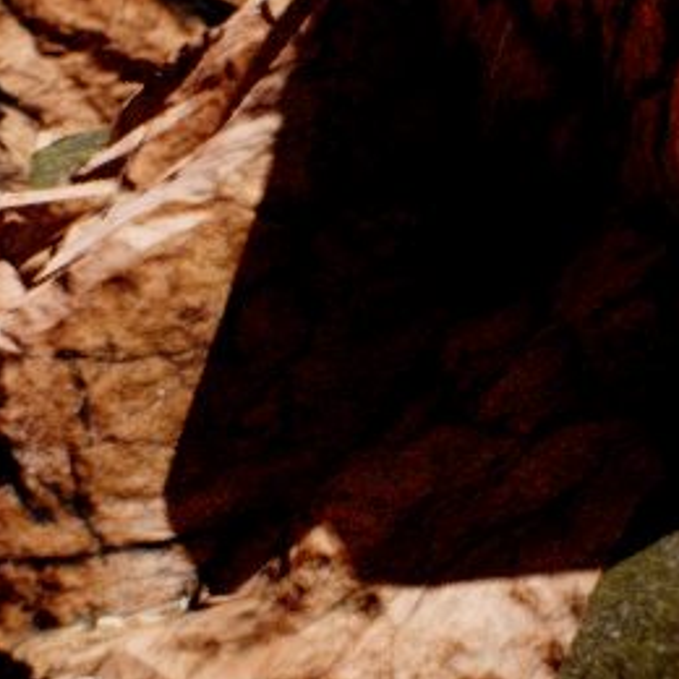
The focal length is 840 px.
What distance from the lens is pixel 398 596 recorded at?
891 centimetres

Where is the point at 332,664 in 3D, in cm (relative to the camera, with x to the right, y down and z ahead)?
(-6, 336, 858)

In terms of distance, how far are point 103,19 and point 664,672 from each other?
1453 inches

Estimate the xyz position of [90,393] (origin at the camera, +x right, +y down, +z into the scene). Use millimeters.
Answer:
(-3583, 782, 12073)

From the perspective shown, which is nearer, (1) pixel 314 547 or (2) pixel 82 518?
(1) pixel 314 547

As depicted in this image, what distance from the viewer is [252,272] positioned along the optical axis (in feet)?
43.4

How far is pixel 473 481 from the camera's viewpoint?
371 inches

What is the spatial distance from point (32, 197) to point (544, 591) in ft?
52.6

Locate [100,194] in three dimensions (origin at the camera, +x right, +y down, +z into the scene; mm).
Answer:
(-5272, -3185, 18600)

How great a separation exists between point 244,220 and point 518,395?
5676 millimetres

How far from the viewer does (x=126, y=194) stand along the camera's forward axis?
1804 cm

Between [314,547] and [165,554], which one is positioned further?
[165,554]

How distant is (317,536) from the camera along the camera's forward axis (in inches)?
387

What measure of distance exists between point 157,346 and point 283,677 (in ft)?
17.9

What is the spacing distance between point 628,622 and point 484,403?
11.1 feet

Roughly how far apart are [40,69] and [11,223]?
65.6 ft

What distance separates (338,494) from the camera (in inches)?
395

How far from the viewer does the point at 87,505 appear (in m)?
11.6

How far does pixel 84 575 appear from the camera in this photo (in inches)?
446

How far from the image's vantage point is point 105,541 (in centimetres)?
1152
